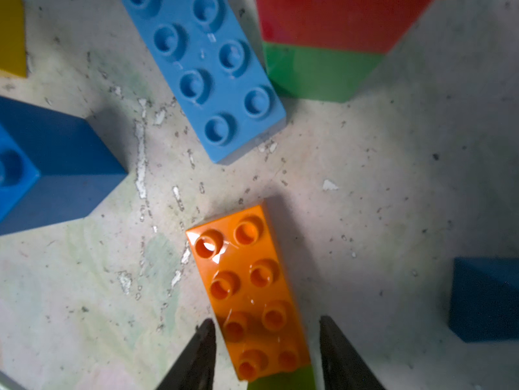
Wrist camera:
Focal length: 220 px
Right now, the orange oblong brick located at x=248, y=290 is 23 mm from the gripper tips.
